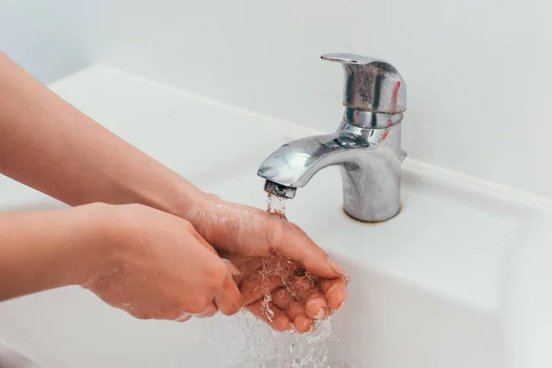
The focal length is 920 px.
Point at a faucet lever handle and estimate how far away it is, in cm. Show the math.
Pixel: (371, 84)
Endpoints: (326, 53), (406, 108)
Apparent size = sqrt((406 - 326)^2 + (108 - 53)^2) = 97 px
Physical size ≈ 9.4 cm
Distance from the camera = focal length * physical size / apparent size = 920 * 9.4 / 97 = 89.2 cm
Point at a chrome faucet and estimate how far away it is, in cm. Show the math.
Pixel: (353, 143)
Endpoints: (293, 197), (392, 66)
Apparent size = sqrt((392 - 293)^2 + (197 - 66)^2) = 164 px
Physical size ≈ 16.2 cm
Distance from the camera = focal length * physical size / apparent size = 920 * 16.2 / 164 = 90.9 cm
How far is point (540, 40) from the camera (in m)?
0.89
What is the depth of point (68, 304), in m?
1.01
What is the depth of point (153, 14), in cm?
117.0
